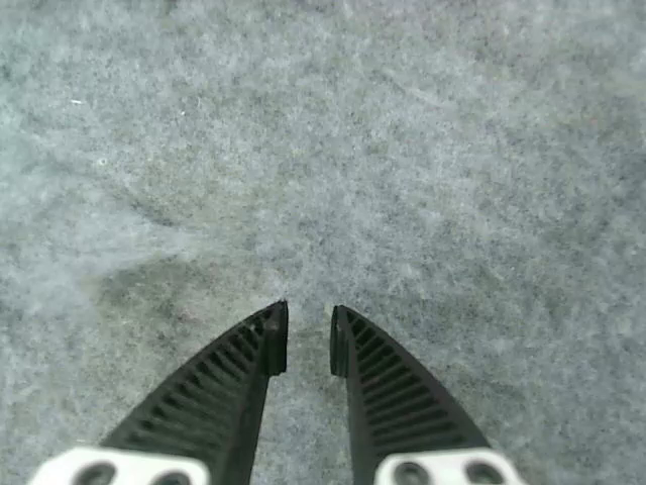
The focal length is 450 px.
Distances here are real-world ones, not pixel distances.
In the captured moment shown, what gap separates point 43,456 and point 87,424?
0.017m

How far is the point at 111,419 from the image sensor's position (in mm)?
143

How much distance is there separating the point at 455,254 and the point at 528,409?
5.2 centimetres

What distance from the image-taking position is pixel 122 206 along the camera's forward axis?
0.152m

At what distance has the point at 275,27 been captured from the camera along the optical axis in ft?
0.508

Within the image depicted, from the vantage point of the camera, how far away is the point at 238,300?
14.7 cm

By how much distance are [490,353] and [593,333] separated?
0.032 m

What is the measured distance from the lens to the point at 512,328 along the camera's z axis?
0.141 metres

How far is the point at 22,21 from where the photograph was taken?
15.9 cm

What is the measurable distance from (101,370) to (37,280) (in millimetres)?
36

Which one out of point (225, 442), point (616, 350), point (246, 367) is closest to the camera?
point (225, 442)

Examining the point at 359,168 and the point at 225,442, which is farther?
the point at 359,168

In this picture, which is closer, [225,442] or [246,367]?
[225,442]

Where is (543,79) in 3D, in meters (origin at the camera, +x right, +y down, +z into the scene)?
(0.069, -0.054, 0.149)

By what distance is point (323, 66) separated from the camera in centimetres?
15.3

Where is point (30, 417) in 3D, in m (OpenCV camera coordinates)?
(-0.095, 0.055, 0.143)

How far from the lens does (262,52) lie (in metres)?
0.154

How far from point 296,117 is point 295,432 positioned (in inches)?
3.99

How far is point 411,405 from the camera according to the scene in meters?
0.097

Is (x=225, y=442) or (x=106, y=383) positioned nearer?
(x=225, y=442)

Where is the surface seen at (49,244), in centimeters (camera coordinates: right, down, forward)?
(-9.3, 0.0, 15.0)

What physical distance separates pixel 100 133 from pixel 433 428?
138 millimetres

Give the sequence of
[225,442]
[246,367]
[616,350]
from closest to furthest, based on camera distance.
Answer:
[225,442], [246,367], [616,350]
